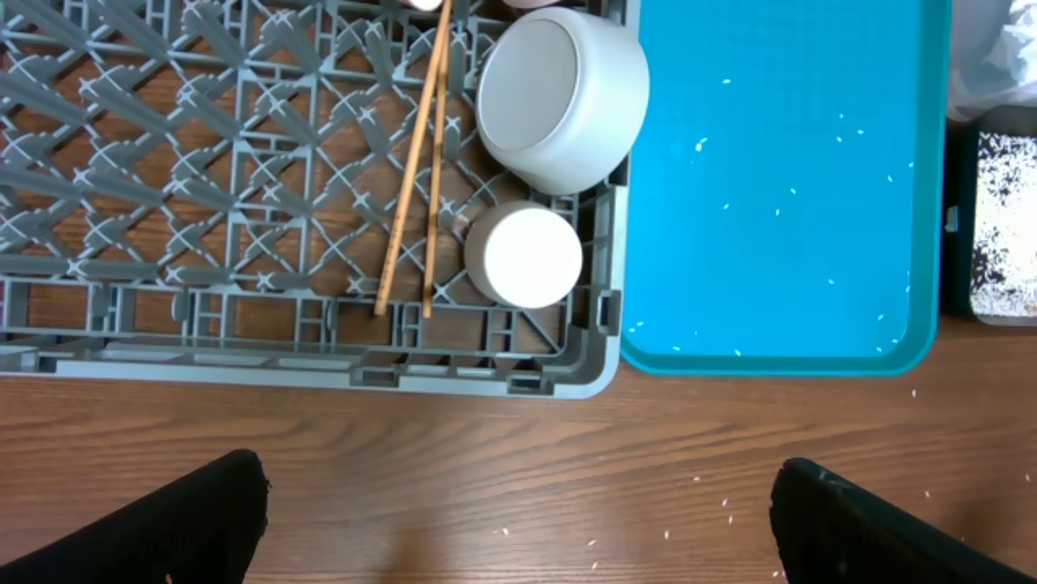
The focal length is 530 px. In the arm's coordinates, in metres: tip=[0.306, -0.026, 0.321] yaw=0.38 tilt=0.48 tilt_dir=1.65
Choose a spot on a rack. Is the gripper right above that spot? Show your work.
Rack: at (243, 351)
Going straight down, the gripper lands at: (455, 336)
Error right in the picture: about -0.142 m
Error up in the picture: about -0.006 m
Picture right, in the arm's axes = (cos(yaw), sin(yaw)) = (cos(0.38), sin(0.38)) = (0.929, 0.371)
Picture up, in the arm's axes = (-sin(yaw), cos(yaw)) = (-0.371, 0.929)
Move = error right * picture right + error up * picture up = -0.142 * (0.929, 0.371) + (-0.006) * (-0.371, 0.929) = (-0.130, -0.058) m
New position = tip + move = (0.306, -0.026) + (-0.130, -0.058) = (0.176, -0.084) m
Distance to move = sqrt((-0.130)^2 + (-0.058)^2) = 0.142 m
Lined up (within 0.02 m)? 0.142 >= 0.02, so no
